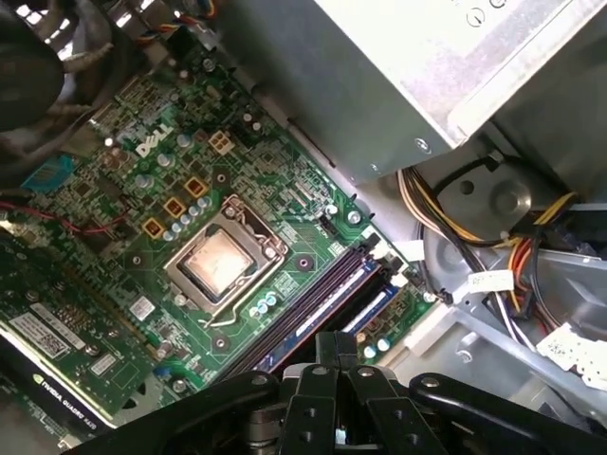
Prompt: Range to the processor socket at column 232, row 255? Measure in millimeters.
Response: 234 millimeters

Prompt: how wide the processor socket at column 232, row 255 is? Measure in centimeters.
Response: 6.7 centimeters

